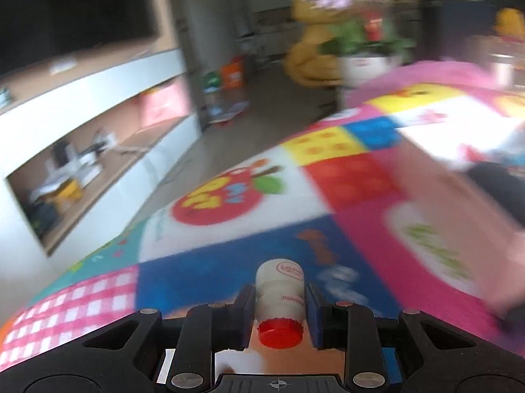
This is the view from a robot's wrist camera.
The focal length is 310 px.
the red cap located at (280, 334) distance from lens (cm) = 11.8
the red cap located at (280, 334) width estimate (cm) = 1.8
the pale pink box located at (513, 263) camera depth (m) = 0.144
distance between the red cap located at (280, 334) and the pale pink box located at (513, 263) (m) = 0.144
